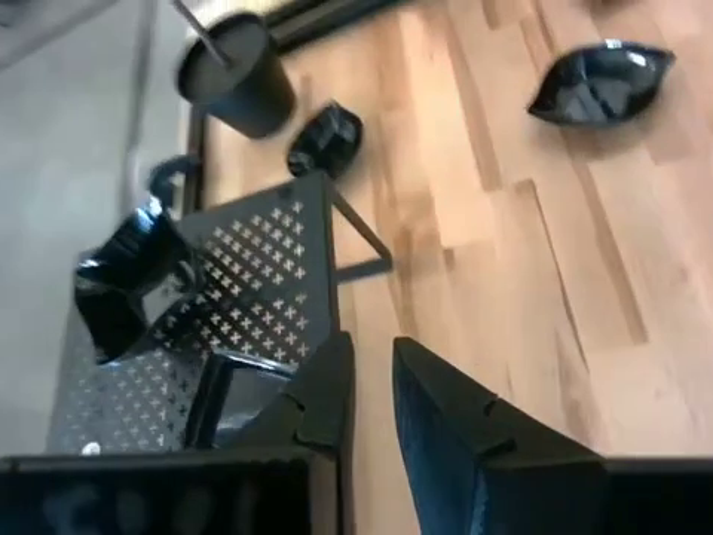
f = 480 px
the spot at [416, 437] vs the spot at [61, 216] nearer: The spot at [416, 437].
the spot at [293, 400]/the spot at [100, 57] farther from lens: The spot at [100, 57].
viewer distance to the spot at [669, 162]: 38.3 cm.
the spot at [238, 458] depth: 3.6 cm.
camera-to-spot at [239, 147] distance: 58.4 cm.
